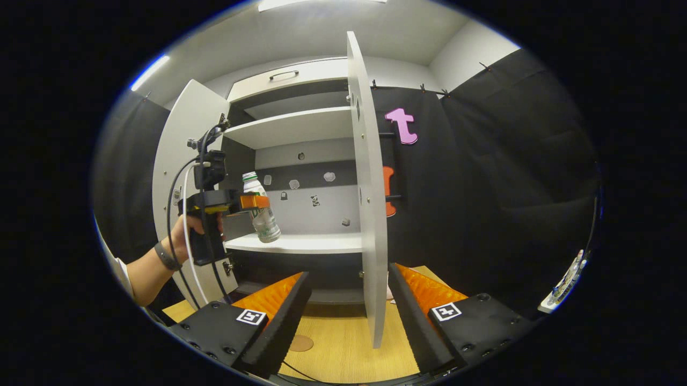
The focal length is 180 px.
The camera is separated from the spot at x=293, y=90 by 48.6 cm.
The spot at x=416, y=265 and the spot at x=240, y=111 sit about 128.7 cm from each other.
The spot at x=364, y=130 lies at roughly 21.6 cm from the camera.
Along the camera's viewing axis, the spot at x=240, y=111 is 53.5 cm out.
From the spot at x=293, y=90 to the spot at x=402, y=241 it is 98.0 cm.
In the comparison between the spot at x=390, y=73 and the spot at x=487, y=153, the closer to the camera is the spot at x=487, y=153.
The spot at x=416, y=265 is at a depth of 89.2 cm.
